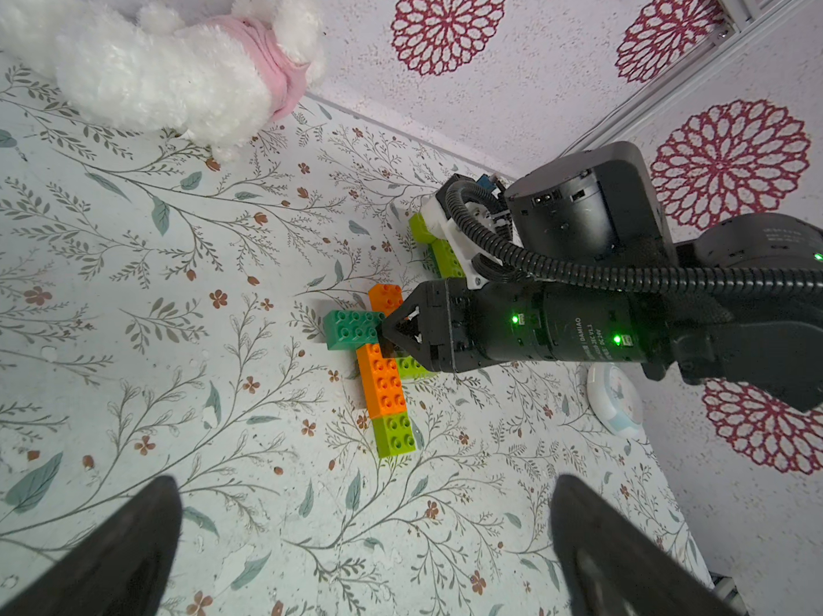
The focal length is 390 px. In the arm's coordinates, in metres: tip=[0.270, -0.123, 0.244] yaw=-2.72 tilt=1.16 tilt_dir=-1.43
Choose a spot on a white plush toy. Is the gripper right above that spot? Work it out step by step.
White plush toy: at (207, 79)
Where the gripper would land: (177, 537)
Error right in the image ≈ -0.076 m (measured parallel to the ground, though from here the point appears right of the landing spot)
Error up in the image ≈ 0.299 m
Image right, in the arm's axes = (cos(yaw), sin(yaw)) = (cos(-2.72), sin(-2.72)) = (-0.912, -0.409)
Image up, in the arm's axes = (-sin(yaw), cos(yaw)) = (0.409, -0.912)
Move = error right · image right + error up · image up = -0.076 · (-0.912, -0.409) + 0.299 · (0.409, -0.912) = (0.192, -0.242) m
Goal = tip + move = (0.270, -0.123) + (0.192, -0.242) = (0.462, -0.365) m
Length of the move = √(0.192² + (-0.242)²) = 0.309 m
Lined up (within 0.02 m)? 0.309 ≥ 0.02, so no
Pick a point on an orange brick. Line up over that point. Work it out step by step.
Orange brick: at (381, 380)
Where the gripper would land: (177, 537)
Error right in the image ≈ 0.146 m
Error up in the image ≈ 0.122 m
Image right, in the arm's axes = (cos(yaw), sin(yaw)) = (cos(-2.72), sin(-2.72)) = (-0.912, -0.409)
Image up, in the arm's axes = (-sin(yaw), cos(yaw)) = (0.409, -0.912)
Move = error right · image right + error up · image up = 0.146 · (-0.912, -0.409) + 0.122 · (0.409, -0.912) = (-0.083, -0.171) m
Goal = tip + move = (0.270, -0.123) + (-0.083, -0.171) = (0.187, -0.294) m
Length of the move = √((-0.083)² + (-0.171)²) = 0.190 m
Lined up already (within 0.02 m)? 0.190 ≥ 0.02, so no
